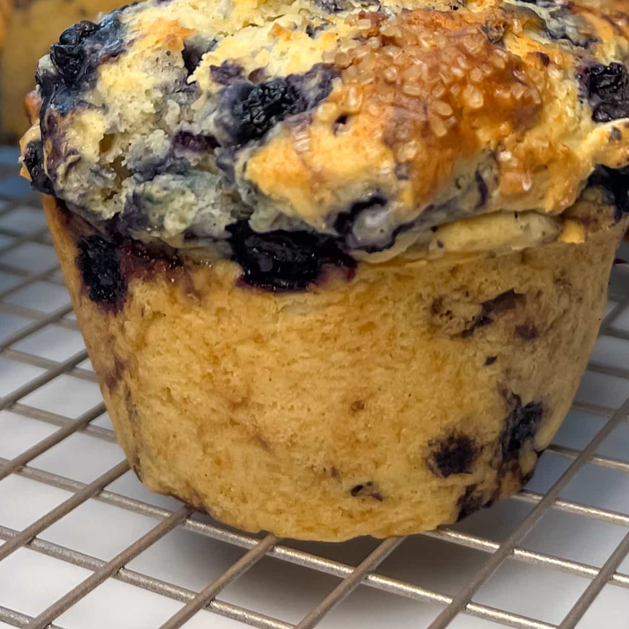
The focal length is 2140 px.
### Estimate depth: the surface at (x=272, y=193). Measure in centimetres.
24.6

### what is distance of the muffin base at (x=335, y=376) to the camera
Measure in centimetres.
25.9

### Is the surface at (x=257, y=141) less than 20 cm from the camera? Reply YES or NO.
NO

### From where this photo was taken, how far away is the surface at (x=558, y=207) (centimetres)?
25.4

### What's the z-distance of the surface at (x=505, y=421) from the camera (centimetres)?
26.9

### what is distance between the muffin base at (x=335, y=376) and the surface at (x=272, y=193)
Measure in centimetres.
2.7

